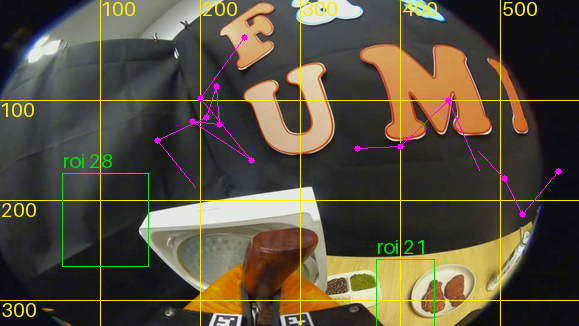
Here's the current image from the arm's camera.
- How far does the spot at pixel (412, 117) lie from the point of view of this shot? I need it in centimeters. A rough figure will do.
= 47
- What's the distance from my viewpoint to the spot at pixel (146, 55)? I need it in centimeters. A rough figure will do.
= 66
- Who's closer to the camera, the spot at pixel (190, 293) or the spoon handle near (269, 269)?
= spoon handle near (269, 269)
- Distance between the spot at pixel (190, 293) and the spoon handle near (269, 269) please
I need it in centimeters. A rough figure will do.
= 77
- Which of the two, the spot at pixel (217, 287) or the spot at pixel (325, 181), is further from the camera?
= spot at pixel (325, 181)
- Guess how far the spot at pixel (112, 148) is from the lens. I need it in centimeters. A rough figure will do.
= 47
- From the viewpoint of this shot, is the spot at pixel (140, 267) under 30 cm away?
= No.
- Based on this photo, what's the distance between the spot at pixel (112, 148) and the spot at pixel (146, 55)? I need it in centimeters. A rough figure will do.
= 67
